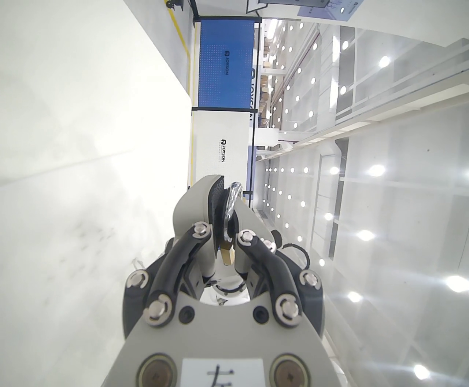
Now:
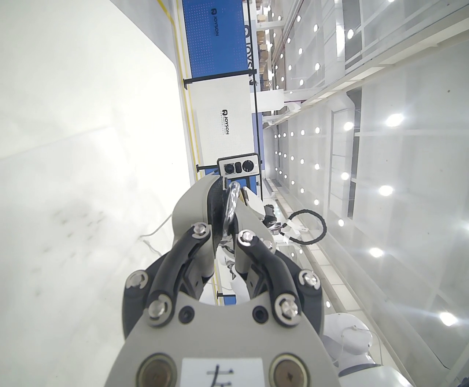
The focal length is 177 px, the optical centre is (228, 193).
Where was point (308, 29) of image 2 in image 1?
[306, 80]
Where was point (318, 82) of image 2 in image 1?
[311, 127]
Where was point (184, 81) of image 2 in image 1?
[192, 109]
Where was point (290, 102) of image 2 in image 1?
[283, 141]
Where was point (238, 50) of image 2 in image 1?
[243, 90]
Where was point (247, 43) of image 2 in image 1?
[252, 84]
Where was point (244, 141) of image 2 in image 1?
[238, 171]
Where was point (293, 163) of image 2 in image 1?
[281, 197]
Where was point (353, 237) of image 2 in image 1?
[333, 278]
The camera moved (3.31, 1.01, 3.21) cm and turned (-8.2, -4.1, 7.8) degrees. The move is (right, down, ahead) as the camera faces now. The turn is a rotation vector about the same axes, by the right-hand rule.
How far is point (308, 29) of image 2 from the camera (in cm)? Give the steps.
Match in image 1: (306, 80)
Lens distortion: too large to triangulate
Depth ≈ 490.5 cm
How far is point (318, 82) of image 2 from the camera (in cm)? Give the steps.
Match in image 1: (311, 127)
Lens distortion: small
Corrected for the turn = (311, 127) rotated by (8.2, 4.1, -7.8) degrees = (321, 80)
Shift in x = 321 - 318 = 3 px, too small to triangulate
Depth ≈ 497.7 cm
